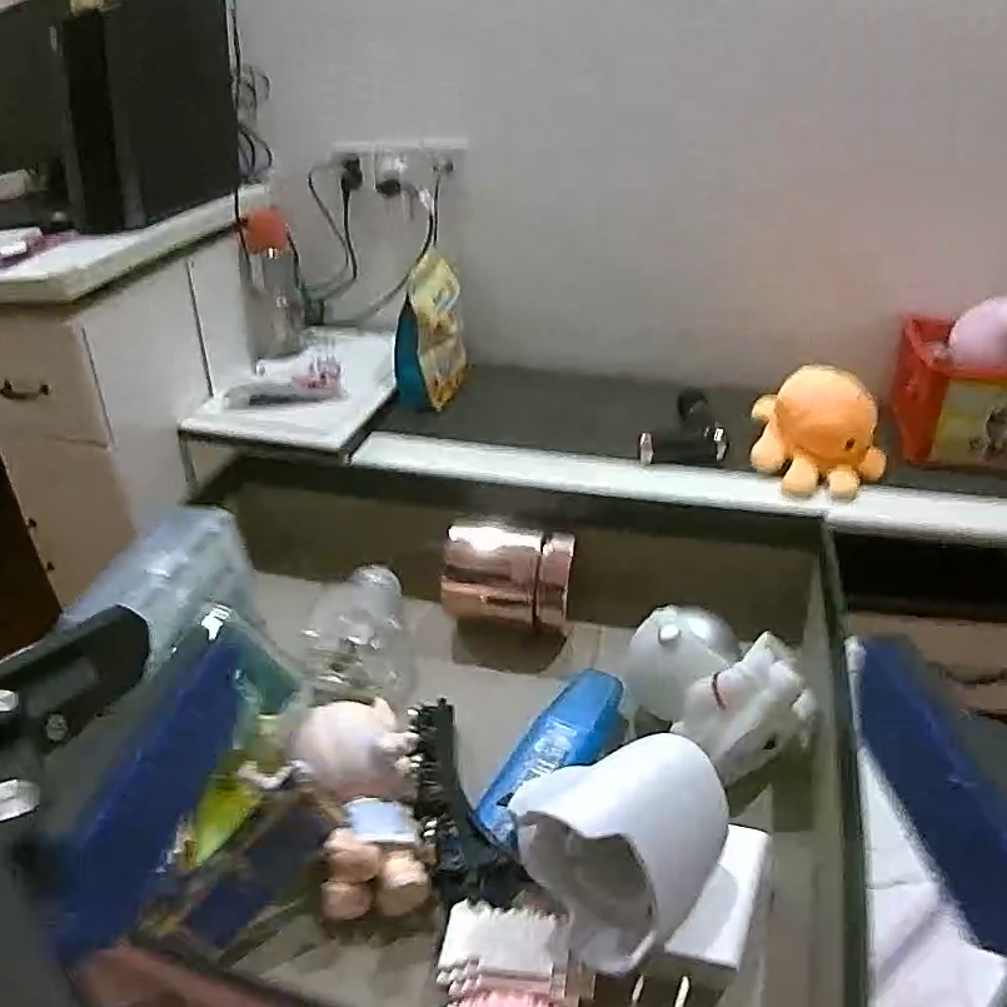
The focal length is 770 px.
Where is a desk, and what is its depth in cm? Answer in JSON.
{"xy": [33, 283], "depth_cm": 85.4}
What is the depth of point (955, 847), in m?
0.083
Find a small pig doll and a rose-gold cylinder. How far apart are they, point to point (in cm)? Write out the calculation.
Small pig doll: at (358, 771), depth ~ 21.4 cm
Rose-gold cylinder: at (508, 577), depth ~ 30.4 cm
Gap in the image plane ~ 6.2 cm
Depth gap = 30.4 - 21.4 = 9.0 cm
Total distance = sqrt(gap in the image plane**2 + depth gap**2) = sqrt(6.2**2 + 9.0**2) = 10.9 cm
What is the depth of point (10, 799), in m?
0.073
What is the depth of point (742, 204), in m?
1.137
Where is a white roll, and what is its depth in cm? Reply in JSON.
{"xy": [633, 833], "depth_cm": 16.4}
